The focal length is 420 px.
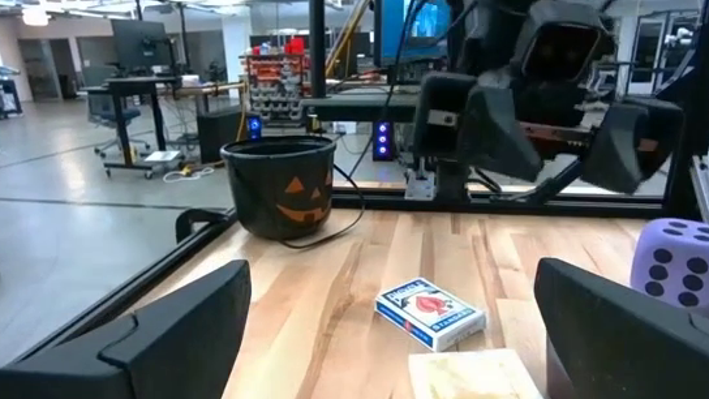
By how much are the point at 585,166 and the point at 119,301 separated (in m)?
0.483

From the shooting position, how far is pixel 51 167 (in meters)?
4.572

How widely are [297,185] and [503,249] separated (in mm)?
309

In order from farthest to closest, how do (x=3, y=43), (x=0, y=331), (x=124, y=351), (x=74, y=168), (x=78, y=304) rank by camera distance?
(x=3, y=43)
(x=74, y=168)
(x=78, y=304)
(x=0, y=331)
(x=124, y=351)

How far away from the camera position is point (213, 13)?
512.9 cm

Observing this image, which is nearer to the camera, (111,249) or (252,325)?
(252,325)

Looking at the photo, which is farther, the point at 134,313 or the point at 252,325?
the point at 252,325

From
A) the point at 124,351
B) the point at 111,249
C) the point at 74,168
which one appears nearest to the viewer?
the point at 124,351

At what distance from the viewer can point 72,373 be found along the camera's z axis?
54 mm

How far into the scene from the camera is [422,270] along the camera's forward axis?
0.548m

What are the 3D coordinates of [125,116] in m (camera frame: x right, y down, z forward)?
(-2.188, -0.791, 4.033)

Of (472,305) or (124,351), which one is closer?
(124,351)

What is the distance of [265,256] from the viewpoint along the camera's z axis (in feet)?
1.975

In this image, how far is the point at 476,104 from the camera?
288 millimetres

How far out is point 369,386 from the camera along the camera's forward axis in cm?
35.4

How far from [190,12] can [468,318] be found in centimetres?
566.1

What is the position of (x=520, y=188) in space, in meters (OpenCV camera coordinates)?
(0.314, -0.021, 0.793)

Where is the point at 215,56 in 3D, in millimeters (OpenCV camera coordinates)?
(-1700, -1749, 5179)

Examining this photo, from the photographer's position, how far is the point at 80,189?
3823 mm

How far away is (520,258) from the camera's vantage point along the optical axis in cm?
57.3

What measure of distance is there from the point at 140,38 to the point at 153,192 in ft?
5.200

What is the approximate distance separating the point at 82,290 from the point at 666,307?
2556mm

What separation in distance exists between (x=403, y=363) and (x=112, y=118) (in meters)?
4.517
